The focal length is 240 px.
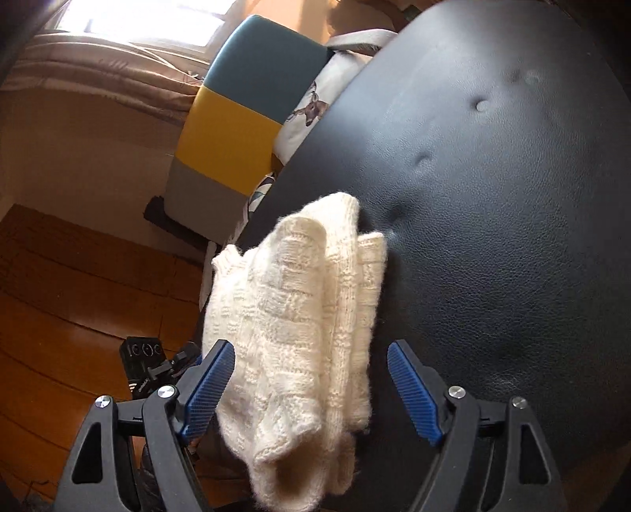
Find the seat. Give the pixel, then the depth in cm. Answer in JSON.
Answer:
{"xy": [493, 236], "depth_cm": 11.2}

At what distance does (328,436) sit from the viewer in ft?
0.441

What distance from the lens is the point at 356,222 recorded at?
0.195 meters

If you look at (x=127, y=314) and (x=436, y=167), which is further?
(x=127, y=314)

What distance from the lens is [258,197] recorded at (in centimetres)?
90.5

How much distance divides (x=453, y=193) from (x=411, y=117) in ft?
0.366

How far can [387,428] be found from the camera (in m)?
0.137

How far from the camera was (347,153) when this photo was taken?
27.3 cm

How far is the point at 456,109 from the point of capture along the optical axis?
0.467 feet

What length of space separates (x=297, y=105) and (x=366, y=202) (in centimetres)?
79.0

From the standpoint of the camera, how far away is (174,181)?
3.323 ft

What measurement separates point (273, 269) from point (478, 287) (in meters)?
0.133

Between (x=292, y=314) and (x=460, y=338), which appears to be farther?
(x=292, y=314)

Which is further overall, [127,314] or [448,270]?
[127,314]

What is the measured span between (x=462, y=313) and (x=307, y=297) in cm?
9.8

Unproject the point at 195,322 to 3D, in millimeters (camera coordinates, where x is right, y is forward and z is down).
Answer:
(-759, 1456, 318)

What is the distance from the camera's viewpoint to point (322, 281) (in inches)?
6.53

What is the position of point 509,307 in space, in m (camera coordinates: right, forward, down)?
(0.105, 0.096, 0.018)
